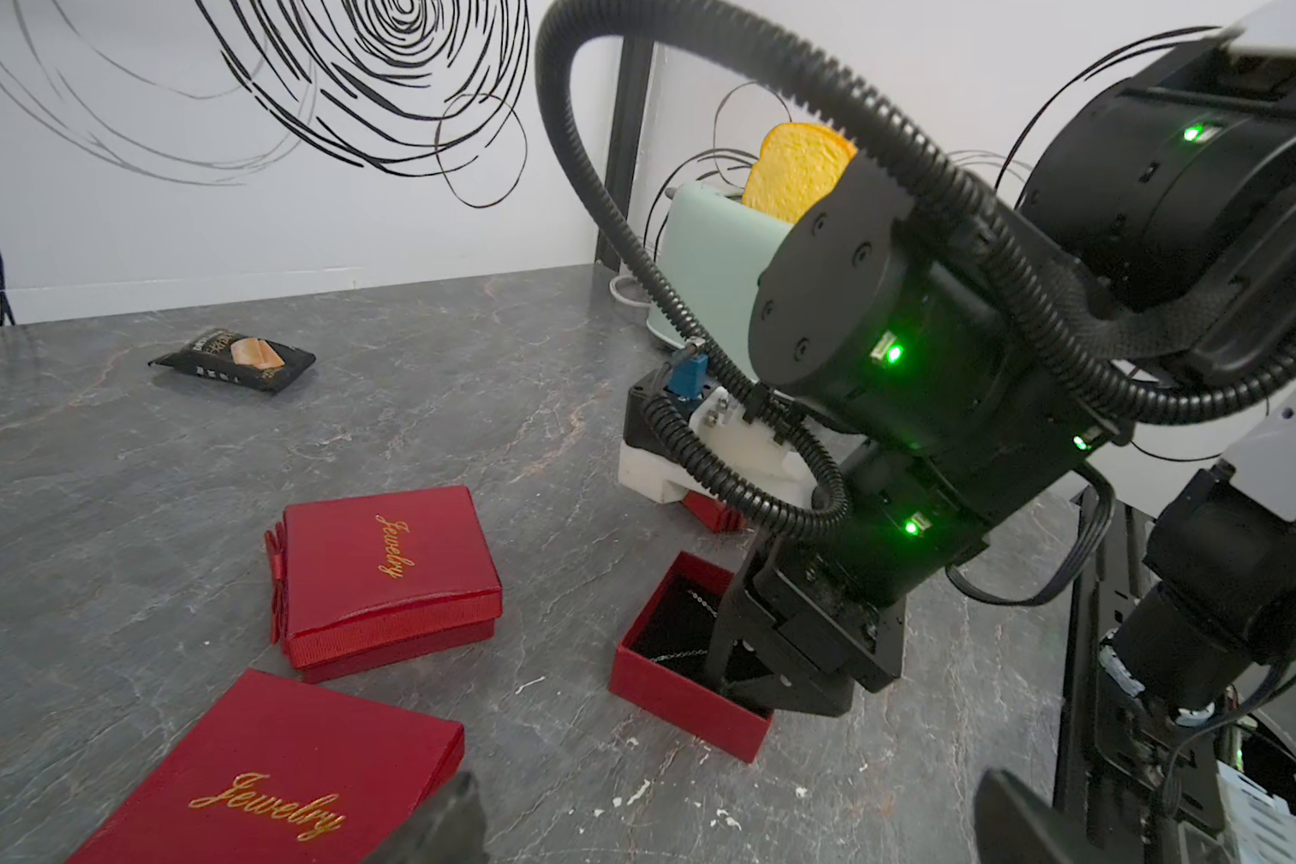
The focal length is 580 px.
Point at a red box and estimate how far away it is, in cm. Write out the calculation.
Pixel: (382, 565)
Endpoints: (357, 498), (398, 660)
Size in pixels = √((398 - 357)² + (660 - 498)²) = 167 px
Real size ≈ 8.4 cm
Depth = focal length × real size / size in pixels = 580 × 8.4 / 167 = 29.2 cm
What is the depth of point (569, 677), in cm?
29.5
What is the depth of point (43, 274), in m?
0.433
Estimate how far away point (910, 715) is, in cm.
33.3
